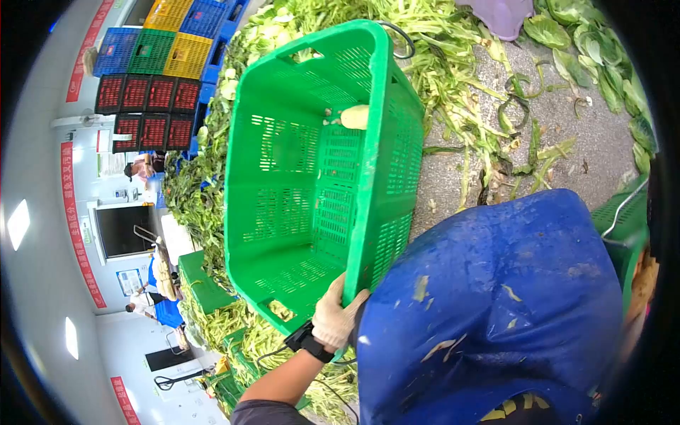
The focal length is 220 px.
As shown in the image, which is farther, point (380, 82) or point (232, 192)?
point (232, 192)

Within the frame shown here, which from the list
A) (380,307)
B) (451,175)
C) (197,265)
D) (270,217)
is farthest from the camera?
(197,265)

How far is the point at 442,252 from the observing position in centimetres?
29.7

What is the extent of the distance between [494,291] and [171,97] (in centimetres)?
220.1

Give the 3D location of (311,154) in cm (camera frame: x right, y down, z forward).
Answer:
(-8.2, -20.6, 81.5)

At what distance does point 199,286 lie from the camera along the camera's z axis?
1.285m

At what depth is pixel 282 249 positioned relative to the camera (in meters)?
0.789

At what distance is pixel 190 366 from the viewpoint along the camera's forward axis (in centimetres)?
405.1

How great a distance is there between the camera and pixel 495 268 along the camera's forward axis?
27.5 centimetres

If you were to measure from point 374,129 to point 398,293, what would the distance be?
0.723 ft

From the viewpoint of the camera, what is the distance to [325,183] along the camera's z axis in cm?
81.8

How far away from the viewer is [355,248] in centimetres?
32.0

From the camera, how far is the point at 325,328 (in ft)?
1.031

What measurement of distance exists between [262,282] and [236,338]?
51.8 centimetres

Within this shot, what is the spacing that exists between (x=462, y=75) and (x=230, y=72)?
125.0 cm

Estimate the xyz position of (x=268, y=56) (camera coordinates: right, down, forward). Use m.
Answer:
(-0.161, -0.383, 0.435)

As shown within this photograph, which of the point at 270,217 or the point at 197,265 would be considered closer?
the point at 270,217

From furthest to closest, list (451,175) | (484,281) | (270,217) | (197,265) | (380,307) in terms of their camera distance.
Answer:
(197,265) → (270,217) → (451,175) → (484,281) → (380,307)

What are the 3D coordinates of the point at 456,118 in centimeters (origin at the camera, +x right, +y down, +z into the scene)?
(34.6, -25.2, 50.4)

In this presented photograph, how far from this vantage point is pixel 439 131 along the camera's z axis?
54.9 centimetres

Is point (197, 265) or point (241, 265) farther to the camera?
point (197, 265)

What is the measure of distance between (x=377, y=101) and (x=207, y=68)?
1978 mm

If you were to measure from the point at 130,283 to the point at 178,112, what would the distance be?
21.490 ft
